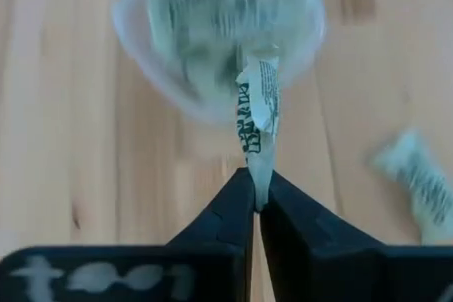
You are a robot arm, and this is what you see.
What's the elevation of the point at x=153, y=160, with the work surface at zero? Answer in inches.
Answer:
About 0.0 inches
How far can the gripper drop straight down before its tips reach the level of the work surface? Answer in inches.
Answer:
About 2.9 inches
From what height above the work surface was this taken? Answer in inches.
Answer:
About 7.2 inches
